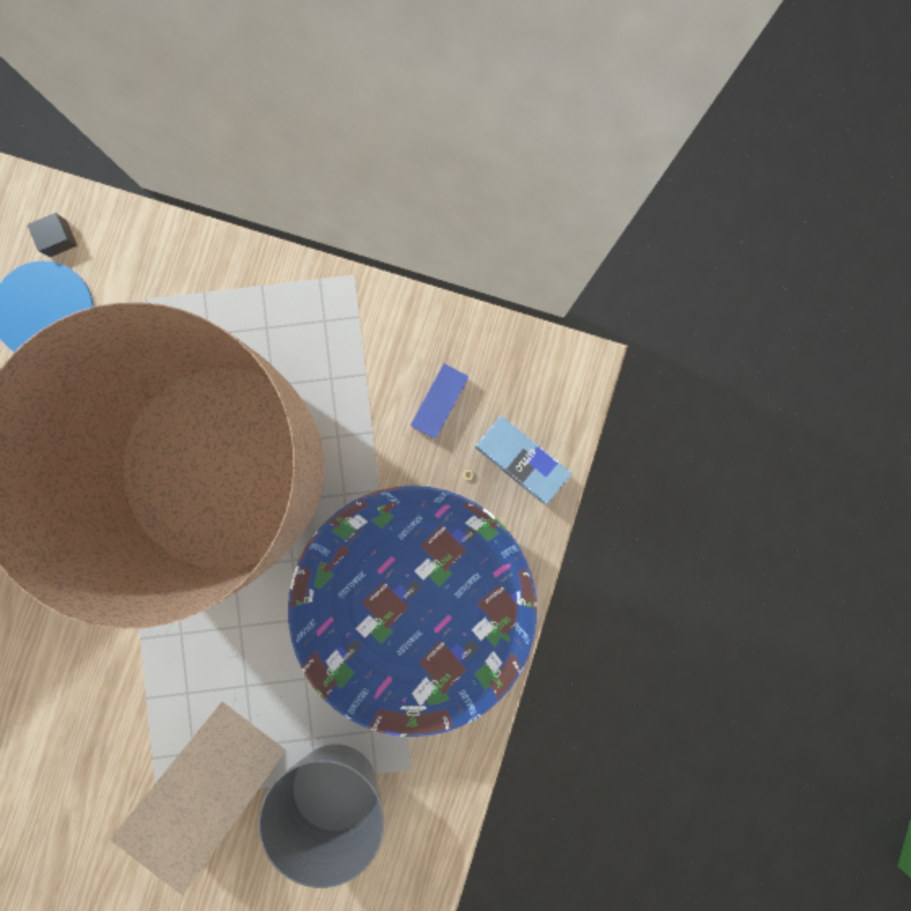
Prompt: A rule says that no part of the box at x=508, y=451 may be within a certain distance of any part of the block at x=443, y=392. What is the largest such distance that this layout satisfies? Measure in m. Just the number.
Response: 0.04

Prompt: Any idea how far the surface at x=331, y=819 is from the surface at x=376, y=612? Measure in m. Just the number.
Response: 0.21

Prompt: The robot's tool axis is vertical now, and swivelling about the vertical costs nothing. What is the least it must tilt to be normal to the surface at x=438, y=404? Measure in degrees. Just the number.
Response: 0

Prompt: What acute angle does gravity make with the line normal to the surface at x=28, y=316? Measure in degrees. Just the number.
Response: 0

